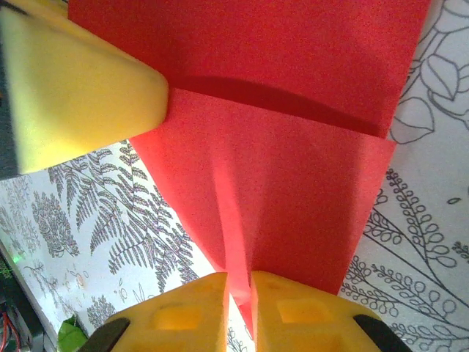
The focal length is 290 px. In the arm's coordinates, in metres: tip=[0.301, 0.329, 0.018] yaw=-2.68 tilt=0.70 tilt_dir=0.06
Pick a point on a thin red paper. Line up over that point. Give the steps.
Thin red paper: pixel (298, 58)
Spot straight below the gripper: (243, 282)
Error right in the image ≈ 0.020 m
Error up in the image ≈ 0.067 m
Image right, in the arm's axes = (cos(yaw), sin(yaw)) = (cos(-2.68), sin(-2.68)) = (-0.895, -0.445)
Image up, in the arm's axes = (-sin(yaw), cos(yaw)) = (0.445, -0.895)
Move = error right × image right + error up × image up = 0.020 × (-0.895, -0.445) + 0.067 × (0.445, -0.895) = (0.012, -0.069) m
Target = tip + move = (0.301, 0.329) + (0.012, -0.069) = (0.313, 0.260) m
Distance to move = √(0.012² + (-0.069)²) = 0.070 m
Lined up before moving (within 0.02 m)? 0.070 ≥ 0.02, so no
